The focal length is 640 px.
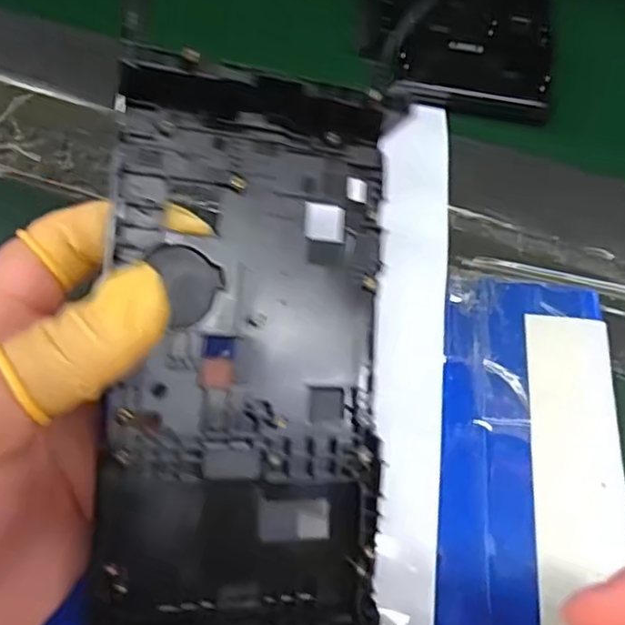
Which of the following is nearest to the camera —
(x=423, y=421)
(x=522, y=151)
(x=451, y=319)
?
(x=423, y=421)

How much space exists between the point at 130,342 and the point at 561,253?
19.0 cm

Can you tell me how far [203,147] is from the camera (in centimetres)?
17.1

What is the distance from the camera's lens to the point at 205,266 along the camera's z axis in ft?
0.553

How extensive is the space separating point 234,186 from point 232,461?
73mm

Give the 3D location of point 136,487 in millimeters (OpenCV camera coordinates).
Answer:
(-44, 43, 156)

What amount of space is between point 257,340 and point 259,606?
0.071 metres

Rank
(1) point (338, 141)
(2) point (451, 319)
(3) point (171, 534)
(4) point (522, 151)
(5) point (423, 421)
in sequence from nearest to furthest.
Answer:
1. (3) point (171, 534)
2. (1) point (338, 141)
3. (5) point (423, 421)
4. (2) point (451, 319)
5. (4) point (522, 151)

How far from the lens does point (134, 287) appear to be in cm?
13.9

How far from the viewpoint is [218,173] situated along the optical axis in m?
0.170

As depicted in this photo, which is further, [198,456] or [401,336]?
[401,336]

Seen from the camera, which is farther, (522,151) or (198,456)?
(522,151)

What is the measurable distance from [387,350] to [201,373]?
0.077 meters

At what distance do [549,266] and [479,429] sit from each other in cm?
8.0

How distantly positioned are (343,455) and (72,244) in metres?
0.091

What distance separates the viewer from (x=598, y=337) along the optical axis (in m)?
0.236

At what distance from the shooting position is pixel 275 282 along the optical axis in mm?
173

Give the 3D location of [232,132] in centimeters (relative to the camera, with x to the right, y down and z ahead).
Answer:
(-2.2, -4.9, 17.5)

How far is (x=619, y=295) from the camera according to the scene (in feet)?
0.825

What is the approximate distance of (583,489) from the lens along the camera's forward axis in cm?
21.1

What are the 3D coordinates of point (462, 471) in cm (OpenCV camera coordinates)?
(5.0, 5.3, 21.0)

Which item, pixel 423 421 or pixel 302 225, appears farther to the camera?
pixel 423 421

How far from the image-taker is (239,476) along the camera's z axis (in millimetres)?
165
